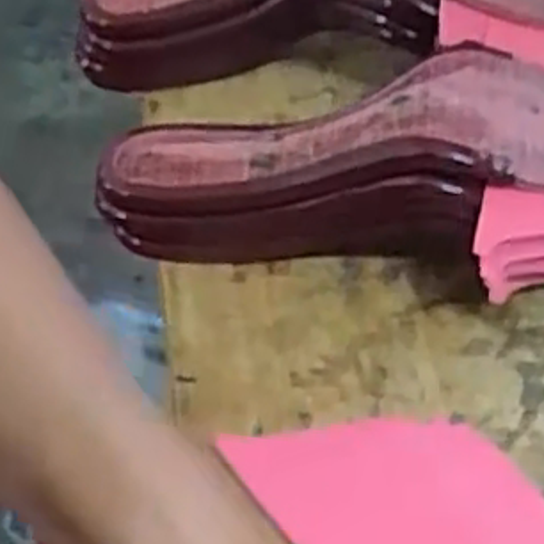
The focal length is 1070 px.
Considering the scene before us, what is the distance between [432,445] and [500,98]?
15.1 centimetres

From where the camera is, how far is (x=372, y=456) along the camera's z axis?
424 mm

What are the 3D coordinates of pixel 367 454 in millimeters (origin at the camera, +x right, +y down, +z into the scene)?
(37, 72, 425)

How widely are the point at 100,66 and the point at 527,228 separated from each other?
0.769 feet

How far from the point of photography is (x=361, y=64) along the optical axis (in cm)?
56.6

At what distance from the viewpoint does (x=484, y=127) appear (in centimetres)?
44.1

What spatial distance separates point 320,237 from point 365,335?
4.9 centimetres

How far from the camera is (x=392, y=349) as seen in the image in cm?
45.8

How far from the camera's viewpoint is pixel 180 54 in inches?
21.35

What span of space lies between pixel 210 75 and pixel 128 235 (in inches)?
4.75

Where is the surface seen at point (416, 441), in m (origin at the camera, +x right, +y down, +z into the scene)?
(0.058, 0.068, 0.431)

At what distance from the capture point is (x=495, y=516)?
16.05 inches

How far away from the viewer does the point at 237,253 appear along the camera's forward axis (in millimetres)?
485

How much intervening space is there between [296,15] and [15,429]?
0.336 m

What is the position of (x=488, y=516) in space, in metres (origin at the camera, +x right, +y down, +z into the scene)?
(0.081, 0.092, 0.408)

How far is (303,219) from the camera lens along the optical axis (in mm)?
468

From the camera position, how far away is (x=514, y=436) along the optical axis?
43.3 centimetres
